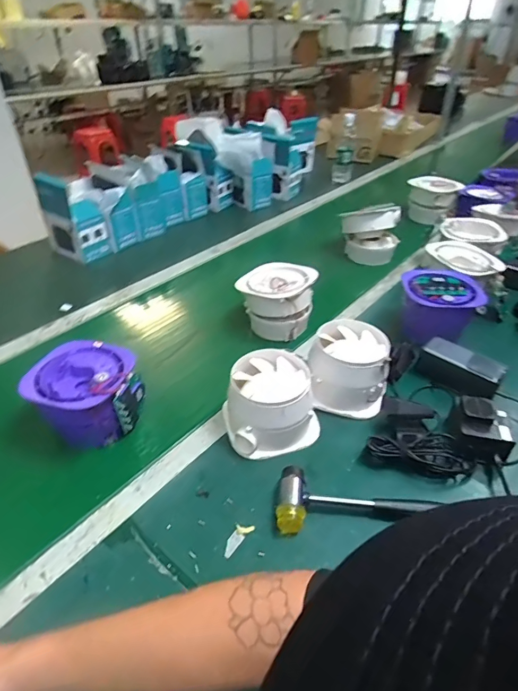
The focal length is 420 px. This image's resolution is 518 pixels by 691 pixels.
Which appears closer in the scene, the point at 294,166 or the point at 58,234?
the point at 58,234

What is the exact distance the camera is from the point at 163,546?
0.51m

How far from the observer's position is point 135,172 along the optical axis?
1069mm

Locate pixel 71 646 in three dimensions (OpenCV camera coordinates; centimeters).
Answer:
(-14.0, 22.6, 31.7)

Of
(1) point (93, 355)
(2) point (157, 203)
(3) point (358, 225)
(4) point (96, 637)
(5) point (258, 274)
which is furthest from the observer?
(2) point (157, 203)

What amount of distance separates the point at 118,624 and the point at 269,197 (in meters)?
1.26

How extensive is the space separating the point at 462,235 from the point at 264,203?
58.5cm

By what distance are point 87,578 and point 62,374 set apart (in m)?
0.29

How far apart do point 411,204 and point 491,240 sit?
1.190 ft

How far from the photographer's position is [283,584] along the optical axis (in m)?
0.33

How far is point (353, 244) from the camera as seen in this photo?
1064 mm

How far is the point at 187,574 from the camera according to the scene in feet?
1.57

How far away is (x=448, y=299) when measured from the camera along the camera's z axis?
756mm

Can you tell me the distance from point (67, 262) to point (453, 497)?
1.05 metres

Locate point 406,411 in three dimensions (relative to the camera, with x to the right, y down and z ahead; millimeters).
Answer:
(217, 96, 620)

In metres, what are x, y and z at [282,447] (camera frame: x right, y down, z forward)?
(0.034, 0.147, 0.612)

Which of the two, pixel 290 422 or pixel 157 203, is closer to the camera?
pixel 290 422

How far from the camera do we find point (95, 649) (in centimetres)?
31.6

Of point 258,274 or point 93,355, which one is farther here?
point 258,274

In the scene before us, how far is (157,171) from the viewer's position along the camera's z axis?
1139mm

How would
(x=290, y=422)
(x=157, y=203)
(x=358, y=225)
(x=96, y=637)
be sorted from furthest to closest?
(x=157, y=203) → (x=358, y=225) → (x=290, y=422) → (x=96, y=637)

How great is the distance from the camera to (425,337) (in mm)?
836

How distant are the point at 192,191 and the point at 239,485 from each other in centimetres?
93.0
